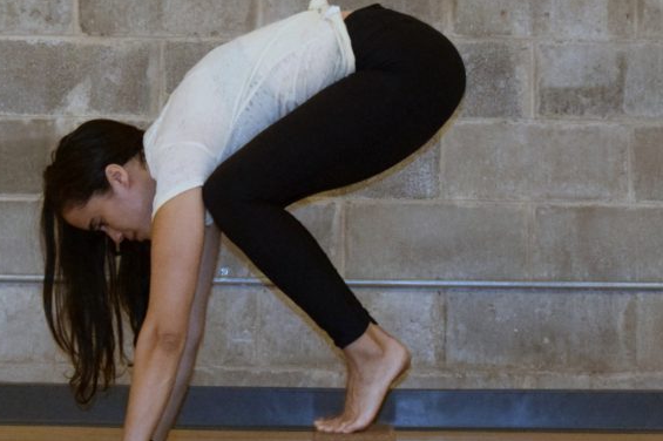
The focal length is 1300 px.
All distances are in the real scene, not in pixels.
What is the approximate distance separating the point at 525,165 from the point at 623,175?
1.01 feet

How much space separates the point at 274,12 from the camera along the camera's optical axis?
4.06 meters

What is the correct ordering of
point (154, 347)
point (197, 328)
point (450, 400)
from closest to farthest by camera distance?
1. point (154, 347)
2. point (197, 328)
3. point (450, 400)

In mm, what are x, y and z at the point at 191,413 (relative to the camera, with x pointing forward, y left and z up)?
(4052, 431, -597)

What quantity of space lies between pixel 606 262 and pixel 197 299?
1576 mm

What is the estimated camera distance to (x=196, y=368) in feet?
13.5

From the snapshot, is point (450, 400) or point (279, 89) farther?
point (450, 400)

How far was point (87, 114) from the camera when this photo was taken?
4107 millimetres

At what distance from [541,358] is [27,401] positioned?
5.28ft

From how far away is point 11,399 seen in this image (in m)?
4.11

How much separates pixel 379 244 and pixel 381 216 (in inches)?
3.5

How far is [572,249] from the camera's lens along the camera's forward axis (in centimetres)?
402

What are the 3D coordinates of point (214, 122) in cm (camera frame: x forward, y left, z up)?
(269, 24, 20)

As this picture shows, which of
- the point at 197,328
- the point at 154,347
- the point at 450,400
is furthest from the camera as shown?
the point at 450,400

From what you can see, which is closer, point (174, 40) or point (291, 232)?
point (291, 232)

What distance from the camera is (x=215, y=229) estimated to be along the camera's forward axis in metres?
2.96

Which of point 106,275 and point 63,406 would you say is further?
point 63,406

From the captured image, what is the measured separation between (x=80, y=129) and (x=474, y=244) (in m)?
1.62

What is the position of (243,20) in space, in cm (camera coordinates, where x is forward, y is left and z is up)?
(407, 28, 63)

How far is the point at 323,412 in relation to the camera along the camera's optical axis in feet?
13.2

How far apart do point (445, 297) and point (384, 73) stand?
1.43 m

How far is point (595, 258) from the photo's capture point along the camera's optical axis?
4.02 metres

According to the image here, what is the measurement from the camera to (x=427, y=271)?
4.03 metres
